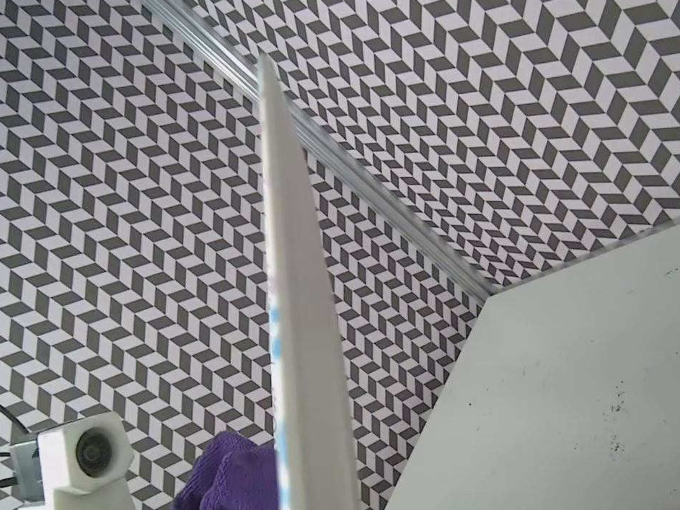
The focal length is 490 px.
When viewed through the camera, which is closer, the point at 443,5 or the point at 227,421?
the point at 443,5

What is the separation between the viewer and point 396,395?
788 mm

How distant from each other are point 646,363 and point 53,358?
0.706 meters

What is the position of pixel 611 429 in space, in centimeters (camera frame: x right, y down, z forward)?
(26.0, 15.9, 46.2)

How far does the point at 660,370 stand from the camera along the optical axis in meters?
0.466

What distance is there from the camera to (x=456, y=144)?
27.84 inches

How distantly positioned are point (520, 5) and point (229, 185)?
0.452 meters

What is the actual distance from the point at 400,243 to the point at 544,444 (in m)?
0.423

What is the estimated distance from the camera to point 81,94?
28.88 inches

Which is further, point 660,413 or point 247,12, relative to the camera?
point 247,12

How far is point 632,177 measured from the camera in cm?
60.2

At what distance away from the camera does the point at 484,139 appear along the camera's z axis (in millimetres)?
676

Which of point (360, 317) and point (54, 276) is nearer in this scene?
point (54, 276)

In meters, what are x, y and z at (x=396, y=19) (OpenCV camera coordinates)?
(0.065, -0.252, 0.625)

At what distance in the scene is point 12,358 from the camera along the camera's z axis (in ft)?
1.987

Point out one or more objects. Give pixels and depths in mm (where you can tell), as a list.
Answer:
- bunched purple cloth [231,495]
- plate [296,340]: 71 mm

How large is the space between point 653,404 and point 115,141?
74.2cm

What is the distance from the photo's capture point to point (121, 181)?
724mm
